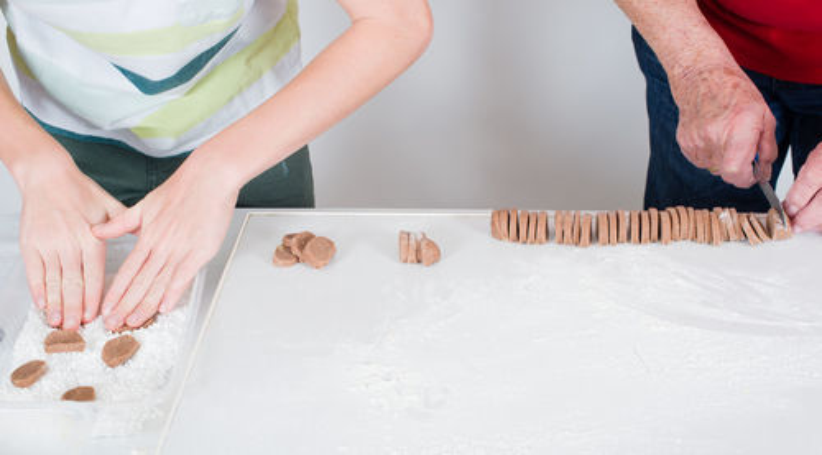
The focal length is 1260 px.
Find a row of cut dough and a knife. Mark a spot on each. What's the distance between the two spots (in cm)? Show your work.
Row of cut dough: at (637, 225), depth: about 127.8 cm
Knife: at (768, 189), depth: about 132.4 cm
Gap in the image plane: about 15.2 cm
Depth gap = 132.4 - 127.8 = 4.6 cm
Distance = sqrt(gap in the image plane^2 + depth gap^2) = sqrt(15.2^2 + 4.6^2) = 15.9 cm
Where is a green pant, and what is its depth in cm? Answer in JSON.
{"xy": [157, 171], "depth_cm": 141.3}
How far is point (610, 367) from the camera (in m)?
1.097
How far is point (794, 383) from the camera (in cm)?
108.4
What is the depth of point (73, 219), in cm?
120.0
